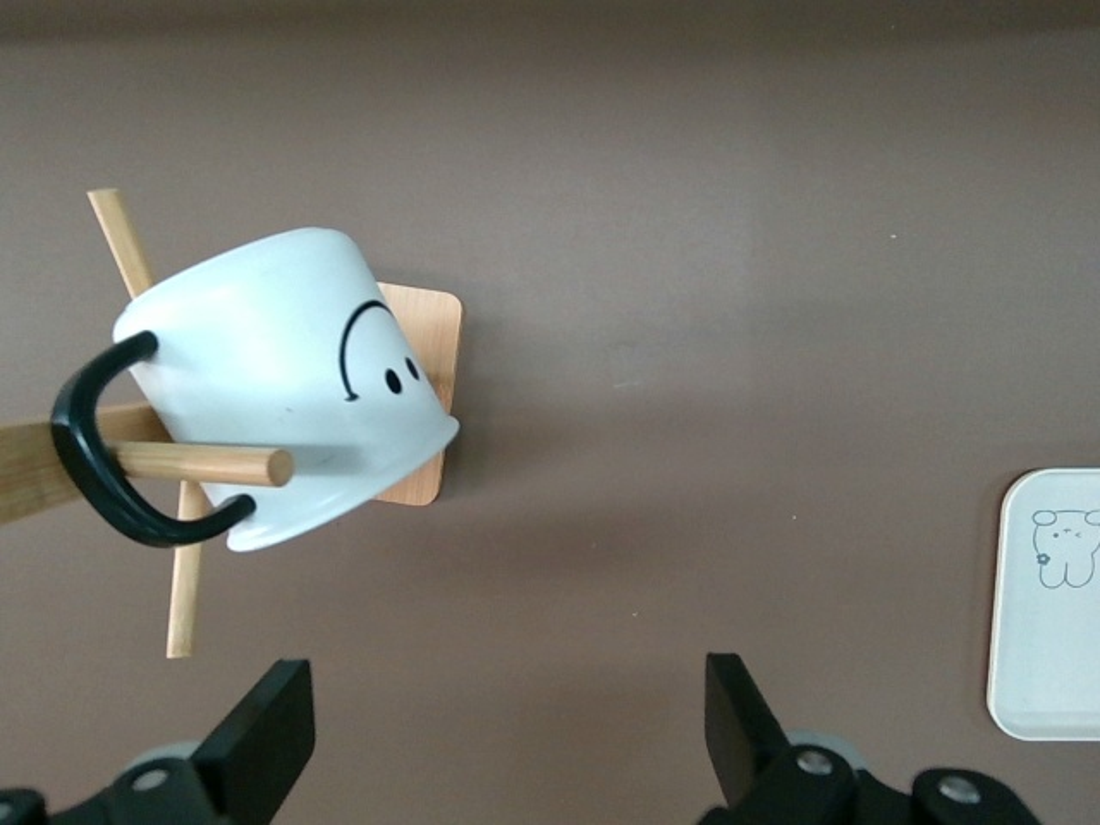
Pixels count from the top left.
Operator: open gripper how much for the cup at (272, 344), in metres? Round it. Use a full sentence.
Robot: To fit around the cup at (272, 344), the fingers should spread 0.11 metres.
